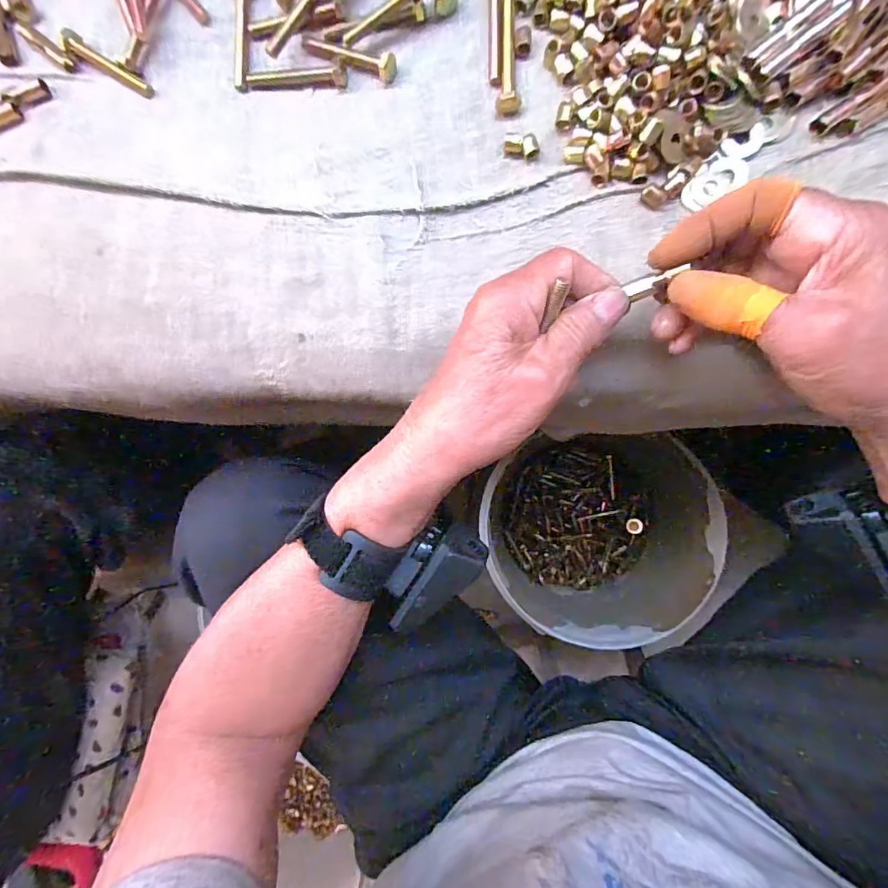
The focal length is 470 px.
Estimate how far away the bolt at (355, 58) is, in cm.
28.8
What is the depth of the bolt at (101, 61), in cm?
31.0
